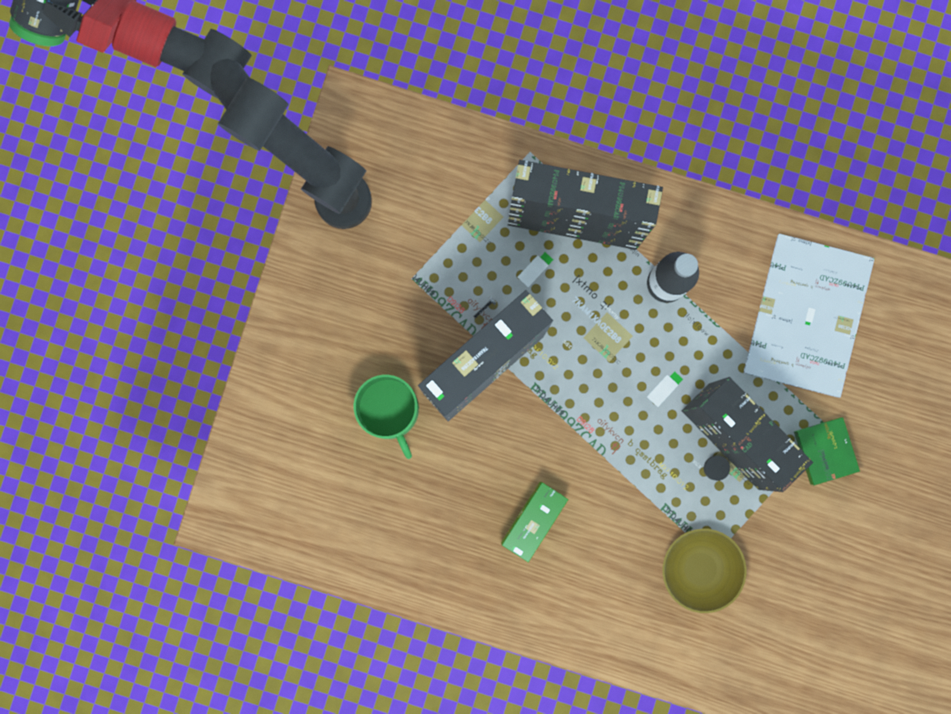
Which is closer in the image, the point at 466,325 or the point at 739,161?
the point at 466,325

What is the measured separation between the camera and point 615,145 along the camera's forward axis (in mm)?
3348

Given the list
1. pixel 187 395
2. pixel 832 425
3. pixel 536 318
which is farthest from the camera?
pixel 187 395

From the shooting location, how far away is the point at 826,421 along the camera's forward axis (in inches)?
96.97

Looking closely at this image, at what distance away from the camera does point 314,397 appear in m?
2.466

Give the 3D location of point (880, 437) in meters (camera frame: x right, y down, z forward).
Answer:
(0.604, 0.120, 2.465)

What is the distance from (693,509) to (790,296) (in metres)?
0.350

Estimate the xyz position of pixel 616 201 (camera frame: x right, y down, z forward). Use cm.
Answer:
(18.9, -20.9, 221.4)

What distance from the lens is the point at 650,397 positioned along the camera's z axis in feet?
8.093

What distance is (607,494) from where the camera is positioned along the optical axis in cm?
245.9

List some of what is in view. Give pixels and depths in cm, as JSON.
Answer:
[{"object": "bowl", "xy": [704, 570], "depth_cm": 244.7}]

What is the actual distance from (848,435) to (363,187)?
2.642 ft

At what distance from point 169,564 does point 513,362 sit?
47.24 inches

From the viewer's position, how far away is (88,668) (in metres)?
3.278

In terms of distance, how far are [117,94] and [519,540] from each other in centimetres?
148.5

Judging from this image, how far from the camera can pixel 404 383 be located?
7.800 ft

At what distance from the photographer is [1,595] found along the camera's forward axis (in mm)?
3286
